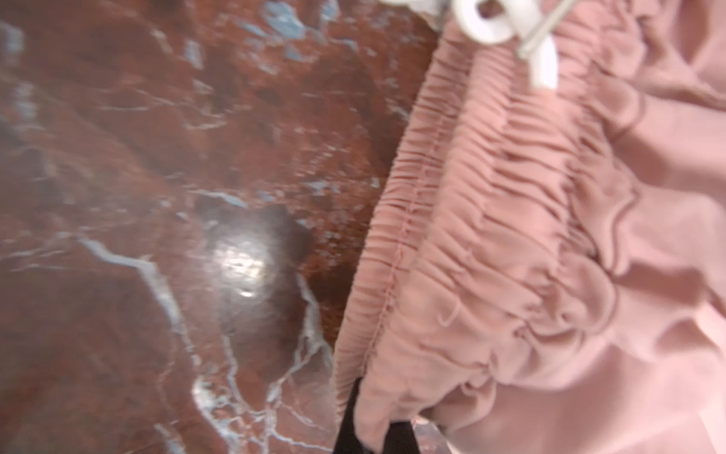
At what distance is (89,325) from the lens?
0.325 ft

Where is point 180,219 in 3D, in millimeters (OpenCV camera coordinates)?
(-55, -2, 94)

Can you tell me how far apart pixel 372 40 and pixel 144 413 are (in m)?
0.14

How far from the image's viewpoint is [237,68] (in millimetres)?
86

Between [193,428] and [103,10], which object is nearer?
[103,10]

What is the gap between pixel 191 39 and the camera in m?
0.08

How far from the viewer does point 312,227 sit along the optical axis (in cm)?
9.8

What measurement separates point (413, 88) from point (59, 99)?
0.10 metres

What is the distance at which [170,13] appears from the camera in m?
0.08

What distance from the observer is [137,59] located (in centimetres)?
8.4

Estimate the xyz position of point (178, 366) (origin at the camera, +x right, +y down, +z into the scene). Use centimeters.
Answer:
(-6.3, 4.4, 10.5)

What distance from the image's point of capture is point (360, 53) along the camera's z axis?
87 millimetres

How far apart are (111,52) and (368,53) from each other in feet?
0.22

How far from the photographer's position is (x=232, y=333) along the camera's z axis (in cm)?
10.4

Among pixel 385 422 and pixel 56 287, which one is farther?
pixel 56 287
